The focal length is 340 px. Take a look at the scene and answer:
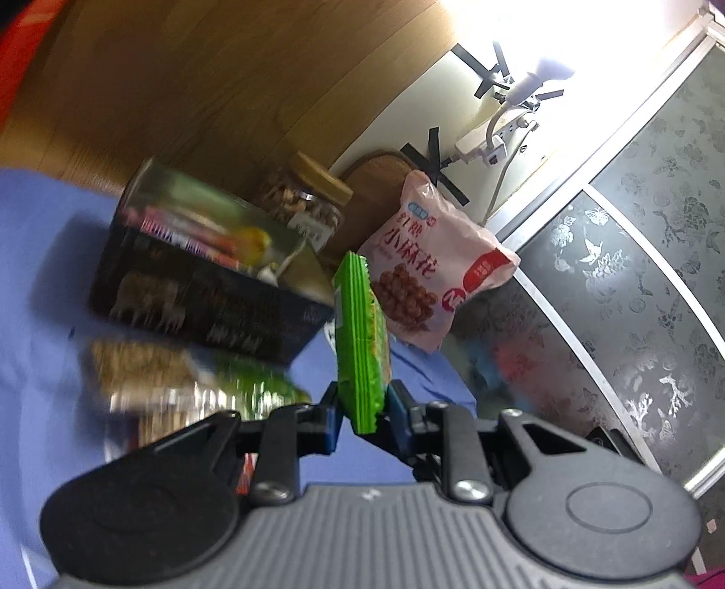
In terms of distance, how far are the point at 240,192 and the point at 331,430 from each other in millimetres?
385

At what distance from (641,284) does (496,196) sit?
37.5 cm

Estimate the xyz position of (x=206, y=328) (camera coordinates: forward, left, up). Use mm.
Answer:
(241, 128, -14)

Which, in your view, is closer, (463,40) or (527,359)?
(463,40)

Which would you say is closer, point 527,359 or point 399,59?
point 399,59

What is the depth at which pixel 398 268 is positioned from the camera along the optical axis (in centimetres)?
50.8

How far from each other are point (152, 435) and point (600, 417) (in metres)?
0.732

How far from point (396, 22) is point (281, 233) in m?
0.288

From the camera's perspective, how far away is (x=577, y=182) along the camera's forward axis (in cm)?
63.8

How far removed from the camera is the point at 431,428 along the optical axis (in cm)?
9.8

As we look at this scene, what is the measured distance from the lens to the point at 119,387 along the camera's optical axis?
0.476ft

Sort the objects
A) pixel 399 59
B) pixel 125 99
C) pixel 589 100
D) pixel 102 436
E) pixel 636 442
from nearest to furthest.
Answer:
1. pixel 102 436
2. pixel 125 99
3. pixel 399 59
4. pixel 636 442
5. pixel 589 100

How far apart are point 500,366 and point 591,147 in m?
0.580

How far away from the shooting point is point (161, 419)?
157mm

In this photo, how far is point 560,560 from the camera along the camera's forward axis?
0.123 ft

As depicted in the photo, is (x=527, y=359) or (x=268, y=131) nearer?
(x=268, y=131)

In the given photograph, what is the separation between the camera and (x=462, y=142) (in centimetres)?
47.7

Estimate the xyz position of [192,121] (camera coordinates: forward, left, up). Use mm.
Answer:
(288, 195, 207)

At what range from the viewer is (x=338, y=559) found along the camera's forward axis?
0.043m

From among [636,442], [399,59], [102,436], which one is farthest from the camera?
[636,442]

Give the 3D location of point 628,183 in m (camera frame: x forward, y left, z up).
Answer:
(0.569, -0.596, 0.294)

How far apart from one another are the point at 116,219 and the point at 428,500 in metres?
0.215

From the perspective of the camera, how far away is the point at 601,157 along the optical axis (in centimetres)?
60.3
